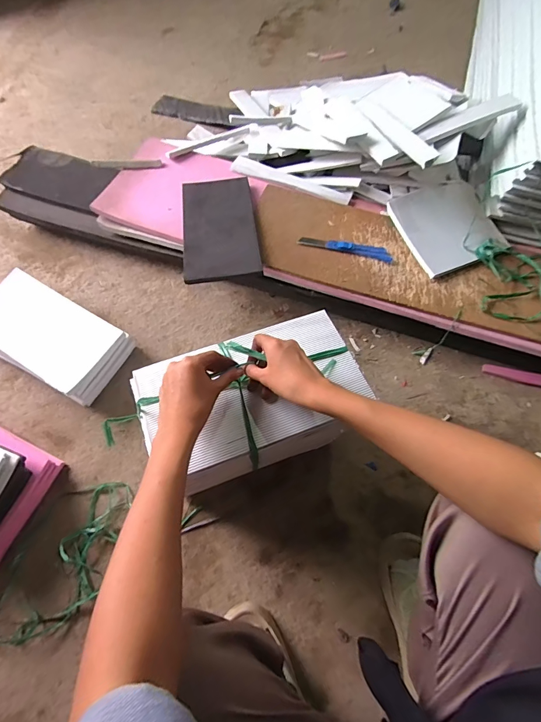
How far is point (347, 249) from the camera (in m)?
0.749
